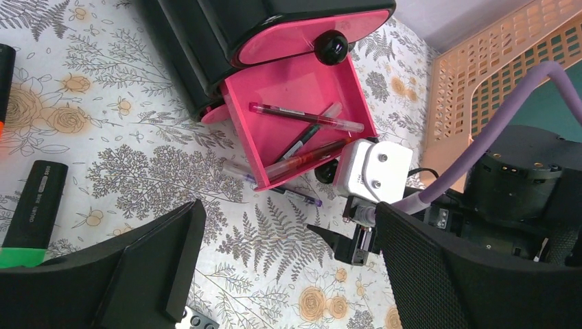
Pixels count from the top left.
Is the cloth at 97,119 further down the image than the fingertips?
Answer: No.
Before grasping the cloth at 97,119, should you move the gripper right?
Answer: No.
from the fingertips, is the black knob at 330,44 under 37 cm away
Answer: Yes.
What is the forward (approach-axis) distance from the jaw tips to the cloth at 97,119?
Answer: 14.1 cm.
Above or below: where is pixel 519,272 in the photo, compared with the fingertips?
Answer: Below.
